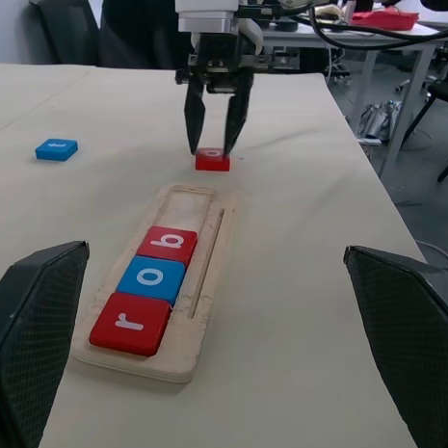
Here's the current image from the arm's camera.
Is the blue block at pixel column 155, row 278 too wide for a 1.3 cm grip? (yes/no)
yes
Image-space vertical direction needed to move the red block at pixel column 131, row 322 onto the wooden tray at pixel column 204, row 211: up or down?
up
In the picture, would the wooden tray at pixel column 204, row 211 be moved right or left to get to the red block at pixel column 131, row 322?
left
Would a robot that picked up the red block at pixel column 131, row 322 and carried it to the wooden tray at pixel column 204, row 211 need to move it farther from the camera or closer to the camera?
farther
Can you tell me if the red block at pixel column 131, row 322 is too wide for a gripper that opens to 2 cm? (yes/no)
yes
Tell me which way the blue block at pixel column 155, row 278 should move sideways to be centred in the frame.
right
